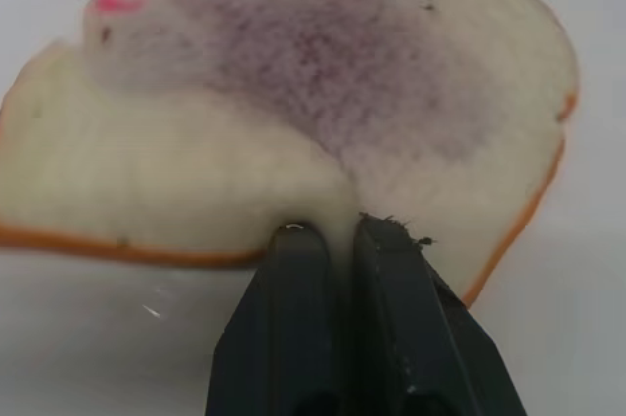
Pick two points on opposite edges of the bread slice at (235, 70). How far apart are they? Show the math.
Actual size ≈ 11.8 cm
Opposite edges: (48, 48), (569, 110)
Apparent size = sqrt((569 - 48)^2 + (110 - 48)^2) = 525 px
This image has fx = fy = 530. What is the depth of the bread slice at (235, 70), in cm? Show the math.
Depth = focal length * actual size / apparent size = 530 * 11.8 / 525 = 11.9 cm
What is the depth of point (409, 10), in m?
0.119
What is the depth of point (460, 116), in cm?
11.1
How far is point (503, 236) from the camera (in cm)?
10.8
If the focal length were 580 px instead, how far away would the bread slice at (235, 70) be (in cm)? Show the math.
Depth = focal length * actual size / apparent size = 580 * 11.8 / 525 = 13.0 cm
